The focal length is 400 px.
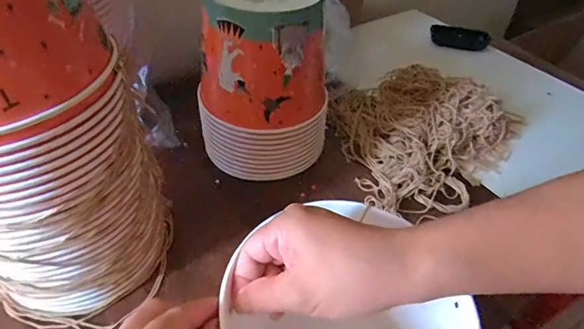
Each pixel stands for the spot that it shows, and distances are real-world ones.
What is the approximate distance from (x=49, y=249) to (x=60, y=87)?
0.137 metres

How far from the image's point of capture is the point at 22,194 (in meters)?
0.285

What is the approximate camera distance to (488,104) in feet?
1.871

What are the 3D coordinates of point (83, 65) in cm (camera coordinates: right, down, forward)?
(-14.1, -6.7, 27.4)

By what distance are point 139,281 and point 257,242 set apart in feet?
0.679

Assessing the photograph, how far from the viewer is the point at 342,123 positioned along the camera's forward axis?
1.959 feet

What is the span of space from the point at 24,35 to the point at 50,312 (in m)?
0.266

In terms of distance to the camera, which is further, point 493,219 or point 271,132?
point 271,132

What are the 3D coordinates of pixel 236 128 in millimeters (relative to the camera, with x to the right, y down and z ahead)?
(-66, -42, 475)

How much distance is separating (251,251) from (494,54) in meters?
0.749

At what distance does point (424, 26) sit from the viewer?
2.691ft

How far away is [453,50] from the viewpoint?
83.0 centimetres

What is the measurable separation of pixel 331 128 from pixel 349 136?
1.37 inches

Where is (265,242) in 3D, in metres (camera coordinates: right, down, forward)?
(-0.017, 0.049, 0.256)

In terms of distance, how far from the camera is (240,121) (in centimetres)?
46.3

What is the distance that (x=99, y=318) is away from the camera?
382 millimetres

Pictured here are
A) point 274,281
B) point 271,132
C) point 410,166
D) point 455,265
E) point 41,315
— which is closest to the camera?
point 455,265

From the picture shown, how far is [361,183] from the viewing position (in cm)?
52.6

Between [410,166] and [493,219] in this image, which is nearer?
[493,219]

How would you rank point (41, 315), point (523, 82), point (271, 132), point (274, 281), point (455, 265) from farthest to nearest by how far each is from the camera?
point (523, 82) > point (271, 132) > point (41, 315) > point (274, 281) > point (455, 265)

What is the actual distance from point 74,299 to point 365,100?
0.464 m

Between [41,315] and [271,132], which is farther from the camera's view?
[271,132]

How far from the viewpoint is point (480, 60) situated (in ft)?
2.692
